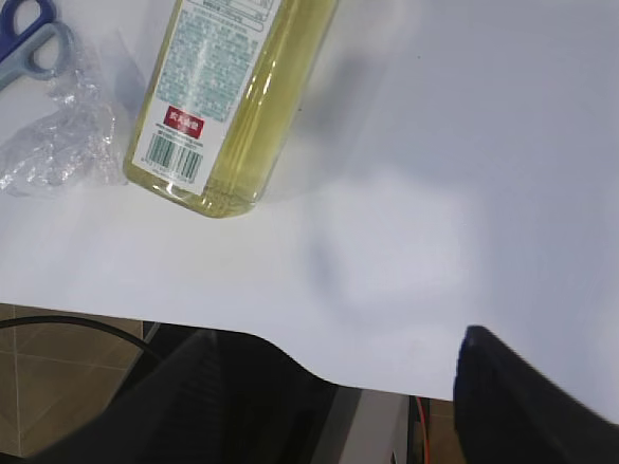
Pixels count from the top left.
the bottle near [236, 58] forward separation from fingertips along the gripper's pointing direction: 139mm
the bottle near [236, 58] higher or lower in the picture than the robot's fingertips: Higher
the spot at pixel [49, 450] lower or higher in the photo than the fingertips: Lower
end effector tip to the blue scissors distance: 296mm
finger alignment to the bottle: Left: 41mm, up: 49mm
